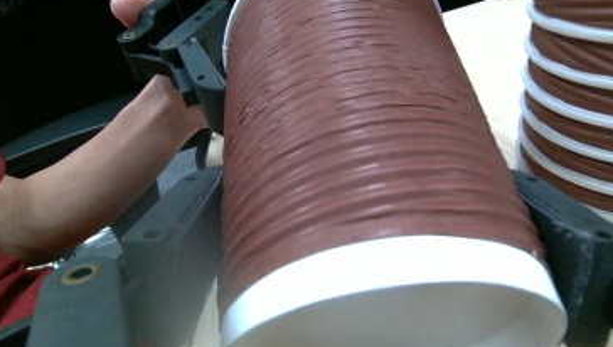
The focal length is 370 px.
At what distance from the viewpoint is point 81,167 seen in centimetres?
30.5

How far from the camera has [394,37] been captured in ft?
0.248

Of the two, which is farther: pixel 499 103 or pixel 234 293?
pixel 499 103

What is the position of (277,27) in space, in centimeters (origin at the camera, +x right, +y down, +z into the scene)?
(-0.7, -3.3, 8.3)

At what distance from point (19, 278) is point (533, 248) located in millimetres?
345

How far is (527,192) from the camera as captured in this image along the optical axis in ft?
0.246

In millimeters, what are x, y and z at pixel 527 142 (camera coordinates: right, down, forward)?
(97, -14, 155)

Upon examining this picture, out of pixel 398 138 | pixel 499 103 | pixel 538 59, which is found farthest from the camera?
pixel 499 103

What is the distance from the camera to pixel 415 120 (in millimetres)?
64

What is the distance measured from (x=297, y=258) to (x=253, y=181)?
0.019 metres

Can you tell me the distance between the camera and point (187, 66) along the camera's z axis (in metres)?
0.133

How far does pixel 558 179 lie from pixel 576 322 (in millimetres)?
98

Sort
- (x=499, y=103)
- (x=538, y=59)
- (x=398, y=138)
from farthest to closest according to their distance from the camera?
1. (x=499, y=103)
2. (x=538, y=59)
3. (x=398, y=138)

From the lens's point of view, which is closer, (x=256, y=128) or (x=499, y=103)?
(x=256, y=128)

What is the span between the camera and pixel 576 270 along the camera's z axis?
2.42 inches

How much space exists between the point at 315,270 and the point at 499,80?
0.337m

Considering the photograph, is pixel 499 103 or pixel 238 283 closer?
pixel 238 283

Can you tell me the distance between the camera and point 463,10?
48.3 centimetres

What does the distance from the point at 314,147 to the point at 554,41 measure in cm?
11.1

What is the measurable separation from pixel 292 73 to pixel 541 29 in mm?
110

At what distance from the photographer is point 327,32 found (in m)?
0.075

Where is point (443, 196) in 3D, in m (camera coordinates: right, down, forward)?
(0.022, 0.004, 0.057)

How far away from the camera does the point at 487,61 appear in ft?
1.172
